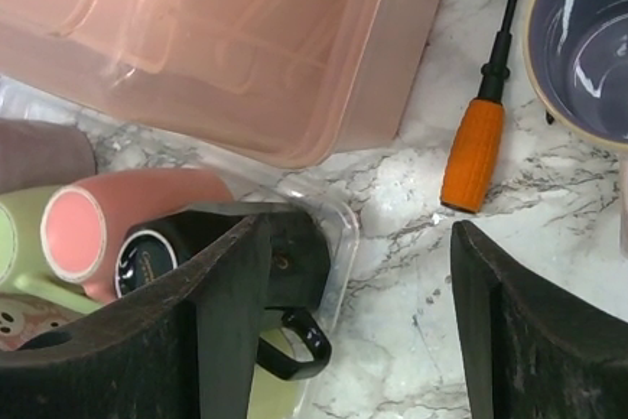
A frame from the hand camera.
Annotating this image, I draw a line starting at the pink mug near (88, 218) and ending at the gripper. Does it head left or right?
right
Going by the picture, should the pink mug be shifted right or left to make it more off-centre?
left
